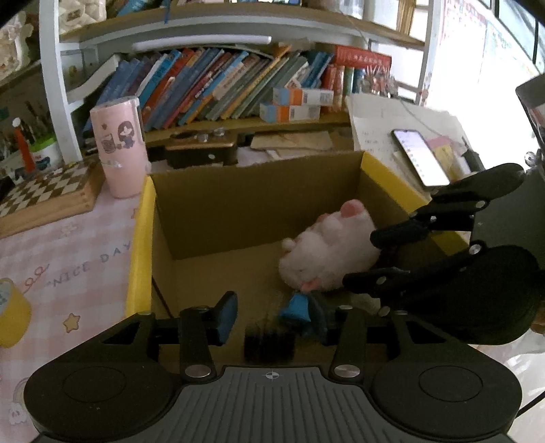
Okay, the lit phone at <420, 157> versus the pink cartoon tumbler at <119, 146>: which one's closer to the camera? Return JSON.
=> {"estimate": "pink cartoon tumbler"}
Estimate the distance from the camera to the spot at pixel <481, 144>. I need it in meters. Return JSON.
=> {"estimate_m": 1.142}
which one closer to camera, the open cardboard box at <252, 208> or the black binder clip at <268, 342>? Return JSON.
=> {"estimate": "black binder clip"}
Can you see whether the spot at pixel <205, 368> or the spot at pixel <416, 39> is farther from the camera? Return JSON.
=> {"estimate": "spot at pixel <416, 39>"}
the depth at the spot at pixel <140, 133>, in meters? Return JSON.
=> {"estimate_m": 0.348}
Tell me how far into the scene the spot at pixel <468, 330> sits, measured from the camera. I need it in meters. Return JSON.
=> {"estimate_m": 0.082}
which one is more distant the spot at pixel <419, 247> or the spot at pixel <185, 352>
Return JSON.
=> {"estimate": "spot at pixel <419, 247>"}
